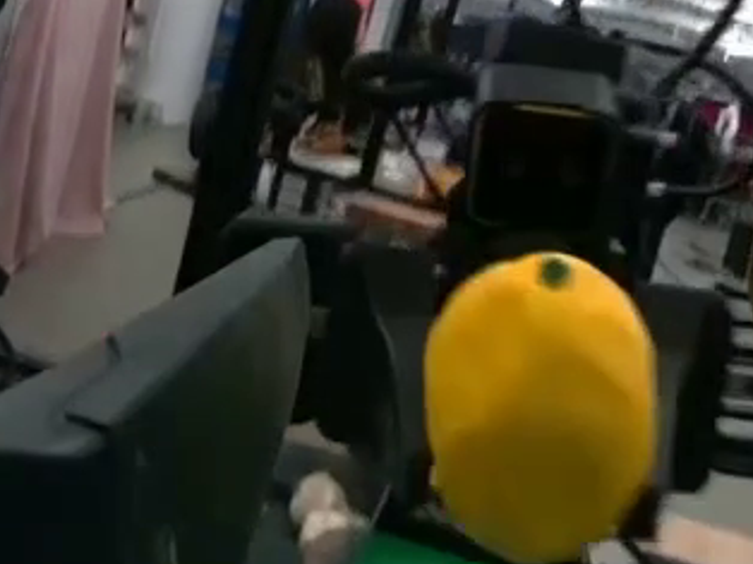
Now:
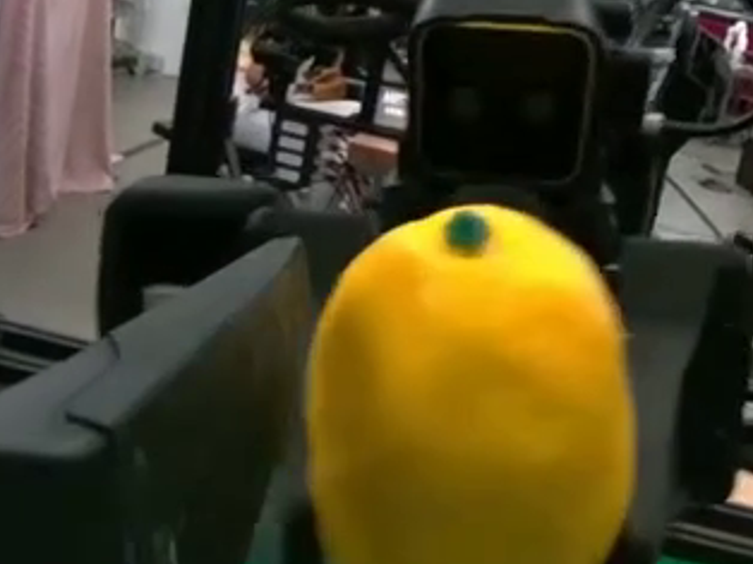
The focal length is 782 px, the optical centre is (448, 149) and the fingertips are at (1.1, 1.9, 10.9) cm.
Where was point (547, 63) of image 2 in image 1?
[578, 140]
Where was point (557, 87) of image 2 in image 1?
[585, 159]
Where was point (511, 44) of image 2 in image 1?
[551, 123]
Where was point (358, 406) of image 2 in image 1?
[470, 387]
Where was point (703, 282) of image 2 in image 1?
[694, 317]
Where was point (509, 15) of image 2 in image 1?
[552, 102]
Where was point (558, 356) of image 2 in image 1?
[614, 360]
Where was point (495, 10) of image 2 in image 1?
[541, 98]
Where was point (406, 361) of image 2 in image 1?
[507, 359]
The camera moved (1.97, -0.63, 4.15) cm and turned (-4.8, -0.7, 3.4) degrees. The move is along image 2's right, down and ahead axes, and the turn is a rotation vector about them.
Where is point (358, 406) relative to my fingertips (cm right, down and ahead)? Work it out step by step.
Same point in image 1: (470, 387)
Lens distortion: small
Without the rotation = (470, 387) rotated by (4.8, 0.7, -3.4) degrees = (491, 315)
Parallax in x = 491 - 358 = 133 px
Pixels from centre = 491 - 448 = 43 px
Depth = (focal length · move right - pixels from centre · move ahead) / parallax = (782 · 1.97 - 43 · 4.15) / 133 = (1540.54 - 178.45) / 133 = 1362.09 / 133 = 10.2 cm
Right of the camera = (x - centre x) · depth / focal length = (358 - 448) · 10.2 / 782 = -1.2 cm
Down from the camera = (y - centre y) · depth / focal length = (406 - 149) · 10.2 / 782 = 3.4 cm
Offset = (right, down, depth) - fingertips = (-1.2, 3.4, 10.2) - (1.1, 1.9, 10.9) = (-2.3, 1.5, -0.7) cm
Between the fingers? maybe
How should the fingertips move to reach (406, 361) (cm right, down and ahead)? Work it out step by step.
Same point in image 1: (507, 359)
Lens distortion: small
Without the rotation = (507, 359) rotated by (4.8, 0.7, -3.4) degrees = (526, 286)
Parallax in x = 526 - 406 = 120 px
Pixels from centre = 526 - 448 = 78 px
Depth = (focal length · move right - pixels from centre · move ahead) / parallax = (782 · 1.97 - 78 · 4.15) / 120 = (1540.54 - 323.7) / 120 = 1216.84 / 120 = 10.1 cm
Right of the camera = (x - centre x) · depth / focal length = (406 - 448) · 10.1 / 782 = -0.5 cm
Down from the camera = (y - centre y) · depth / focal length = (361 - 149) · 10.1 / 782 = 2.7 cm
Offset = (right, down, depth) - fingertips = (-0.5, 2.7, 10.1) - (1.1, 1.9, 10.9) = (-1.6, 0.8, -0.8) cm
Between the fingers? yes
